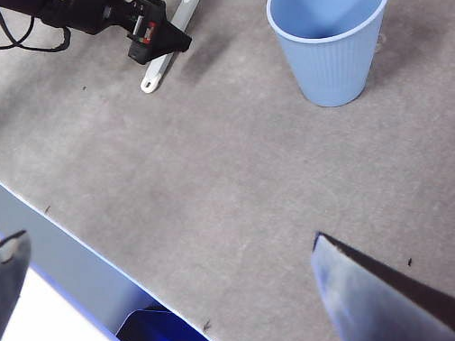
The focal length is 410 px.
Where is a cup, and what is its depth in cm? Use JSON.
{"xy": [325, 6], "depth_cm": 34.2}
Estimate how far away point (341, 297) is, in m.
0.096
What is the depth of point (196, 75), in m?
0.446
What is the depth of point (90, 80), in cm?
50.9
